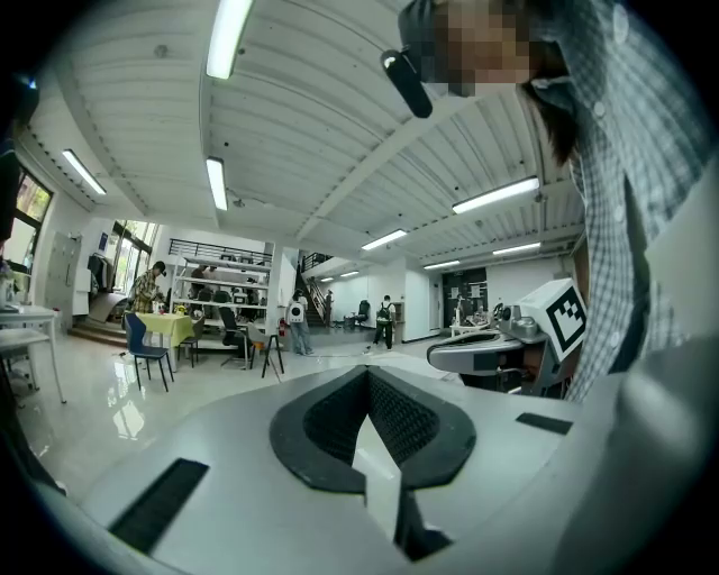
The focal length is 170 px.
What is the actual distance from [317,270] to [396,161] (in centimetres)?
503.5

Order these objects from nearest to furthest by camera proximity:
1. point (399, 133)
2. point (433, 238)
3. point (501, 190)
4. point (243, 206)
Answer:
point (399, 133) → point (501, 190) → point (243, 206) → point (433, 238)

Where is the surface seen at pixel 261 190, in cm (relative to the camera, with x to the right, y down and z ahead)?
(-163.4, -155.2, 227.0)

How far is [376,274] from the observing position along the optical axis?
20.184 feet

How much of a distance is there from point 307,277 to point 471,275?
614.6cm

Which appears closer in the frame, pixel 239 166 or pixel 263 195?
pixel 239 166

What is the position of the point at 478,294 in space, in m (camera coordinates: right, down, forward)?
(4.020, 0.273, 5.316)

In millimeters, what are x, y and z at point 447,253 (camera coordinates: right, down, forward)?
(2660, -1070, 5000)

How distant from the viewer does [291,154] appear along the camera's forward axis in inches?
65.67

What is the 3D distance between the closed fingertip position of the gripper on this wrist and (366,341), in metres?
5.383

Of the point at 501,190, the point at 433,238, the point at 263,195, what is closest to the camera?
the point at 501,190

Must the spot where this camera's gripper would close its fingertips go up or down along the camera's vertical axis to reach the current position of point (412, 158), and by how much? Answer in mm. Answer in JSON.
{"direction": "up", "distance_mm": 1633}

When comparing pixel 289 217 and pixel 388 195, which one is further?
pixel 289 217

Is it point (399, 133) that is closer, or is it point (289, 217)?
point (399, 133)

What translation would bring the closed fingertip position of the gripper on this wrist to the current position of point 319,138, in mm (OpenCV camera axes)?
(-489, -1692, 1382)

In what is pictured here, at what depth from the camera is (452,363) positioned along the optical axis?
17.2 centimetres

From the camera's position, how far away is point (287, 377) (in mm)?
2170

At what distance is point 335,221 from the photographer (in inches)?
131.65

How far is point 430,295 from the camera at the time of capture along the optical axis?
601.1 centimetres

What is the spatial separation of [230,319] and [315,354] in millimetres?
1903

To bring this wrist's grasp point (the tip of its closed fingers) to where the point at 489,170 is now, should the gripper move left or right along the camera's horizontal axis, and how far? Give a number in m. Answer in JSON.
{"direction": "right", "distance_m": 1.666}

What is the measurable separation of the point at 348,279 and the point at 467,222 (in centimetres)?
491.0

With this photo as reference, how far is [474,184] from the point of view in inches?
79.64

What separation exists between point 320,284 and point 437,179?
560.2 centimetres

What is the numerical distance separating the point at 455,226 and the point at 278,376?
13.857ft

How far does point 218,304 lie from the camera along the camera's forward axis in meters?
2.551

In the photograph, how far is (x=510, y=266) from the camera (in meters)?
4.668
